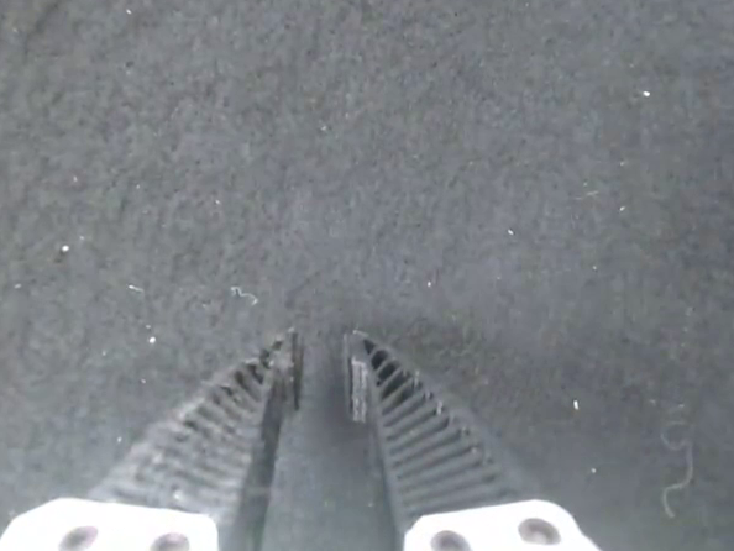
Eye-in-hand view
[INFO] depth reading for point (658, 395): 14.0 centimetres
[INFO] point (711, 546) depth estimate: 13.5 centimetres
[INFO] Euclidean point (122, 115)–point (658, 395): 15.0 centimetres
[INFO] point (265, 24) z distance from camera: 14.3 centimetres
[INFO] point (711, 546) to point (265, 24) dist: 16.8 centimetres
